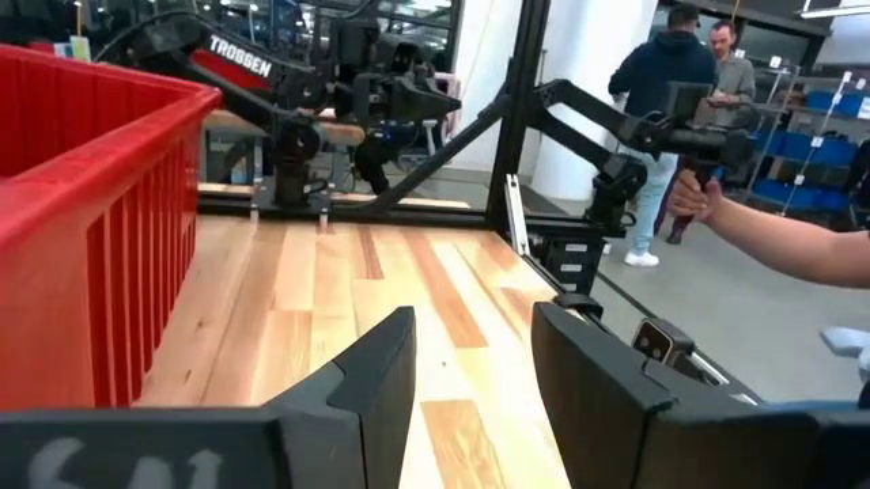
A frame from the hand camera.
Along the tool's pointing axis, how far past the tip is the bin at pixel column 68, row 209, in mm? Approximately 42mm.
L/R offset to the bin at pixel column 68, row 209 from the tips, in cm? Left: 13.2cm.
